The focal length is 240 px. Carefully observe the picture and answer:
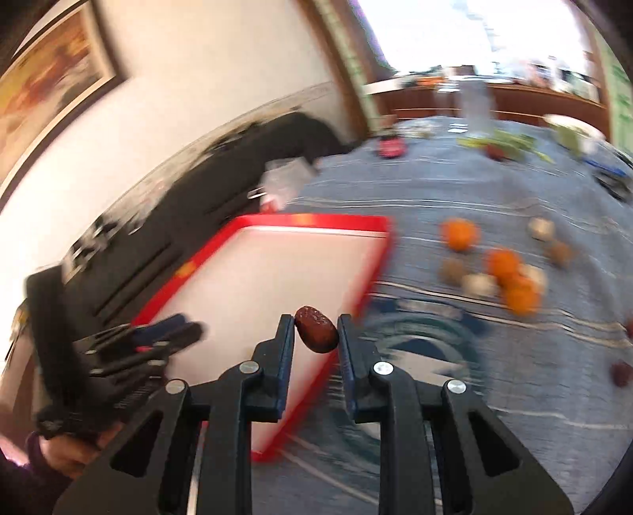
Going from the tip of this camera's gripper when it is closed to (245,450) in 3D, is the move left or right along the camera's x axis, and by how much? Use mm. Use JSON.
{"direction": "left", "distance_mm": 19}

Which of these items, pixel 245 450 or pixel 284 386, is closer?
pixel 245 450

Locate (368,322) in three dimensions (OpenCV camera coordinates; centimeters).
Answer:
(4.6, 5.1, 19.8)

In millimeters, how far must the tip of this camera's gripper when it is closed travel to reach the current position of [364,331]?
79

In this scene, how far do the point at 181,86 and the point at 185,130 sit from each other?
27.7cm

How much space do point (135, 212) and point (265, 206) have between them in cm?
80.0

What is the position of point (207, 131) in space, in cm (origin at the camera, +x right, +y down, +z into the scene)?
(-58.5, -72.1, 112.2)

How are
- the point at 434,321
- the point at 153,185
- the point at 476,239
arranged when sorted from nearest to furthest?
the point at 434,321, the point at 476,239, the point at 153,185

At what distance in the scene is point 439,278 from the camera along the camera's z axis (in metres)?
0.202

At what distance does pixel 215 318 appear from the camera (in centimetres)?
25.8

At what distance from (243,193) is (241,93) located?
2.199 feet

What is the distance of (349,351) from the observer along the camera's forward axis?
88 mm

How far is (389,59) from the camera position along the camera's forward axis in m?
0.992

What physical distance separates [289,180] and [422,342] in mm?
757

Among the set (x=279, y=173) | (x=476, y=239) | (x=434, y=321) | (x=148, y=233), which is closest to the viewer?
(x=434, y=321)

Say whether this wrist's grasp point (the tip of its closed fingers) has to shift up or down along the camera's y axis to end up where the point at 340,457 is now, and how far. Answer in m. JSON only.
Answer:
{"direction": "down", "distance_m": 0.092}

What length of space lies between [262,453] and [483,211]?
0.326 m

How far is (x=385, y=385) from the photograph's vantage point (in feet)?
0.225

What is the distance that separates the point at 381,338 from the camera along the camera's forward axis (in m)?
0.183

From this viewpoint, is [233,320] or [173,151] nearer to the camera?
[233,320]

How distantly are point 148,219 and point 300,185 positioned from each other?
0.707m

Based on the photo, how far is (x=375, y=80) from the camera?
1.030 m

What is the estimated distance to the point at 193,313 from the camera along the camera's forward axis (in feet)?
0.909

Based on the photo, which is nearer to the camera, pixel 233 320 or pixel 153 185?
pixel 233 320

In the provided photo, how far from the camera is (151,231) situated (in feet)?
3.000

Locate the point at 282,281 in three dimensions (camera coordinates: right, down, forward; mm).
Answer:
(-35, 22, 272)

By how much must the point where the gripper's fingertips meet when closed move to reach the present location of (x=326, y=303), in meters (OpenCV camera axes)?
(0.011, 0.003, 0.099)
